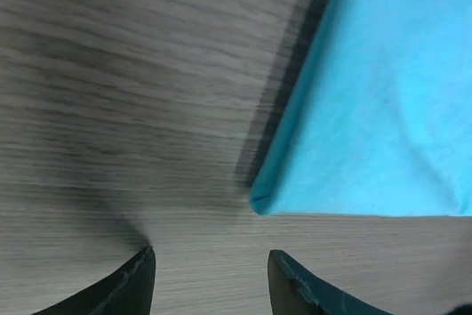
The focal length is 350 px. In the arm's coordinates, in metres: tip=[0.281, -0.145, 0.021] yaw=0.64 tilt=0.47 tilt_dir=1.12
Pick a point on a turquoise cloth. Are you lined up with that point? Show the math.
Turquoise cloth: at (391, 129)
Where the gripper would land: (203, 237)
Offset right in the picture ≈ 0.089 m
Offset up in the picture ≈ 0.040 m
Picture right, in the arm's axes = (cos(yaw), sin(yaw)) = (cos(0.64), sin(0.64)) = (0.802, 0.597)
Picture up, in the arm's axes = (-sin(yaw), cos(yaw)) = (-0.597, 0.802)
Move = offset right × picture right + offset up × picture up = 0.089 × (0.802, 0.597) + 0.040 × (-0.597, 0.802) = (0.047, 0.085) m
Target = tip + move = (0.281, -0.145) + (0.047, 0.085) = (0.328, -0.060) m
Length of the move = √(0.047² + 0.085²) = 0.097 m
Lined up (within 0.02 m)? 0.097 ≥ 0.02, so no
